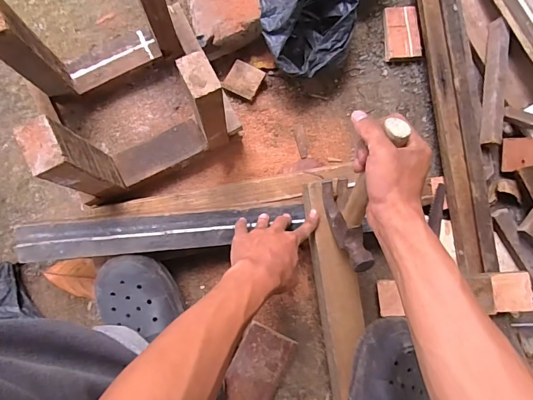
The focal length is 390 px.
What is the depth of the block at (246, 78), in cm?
69.7
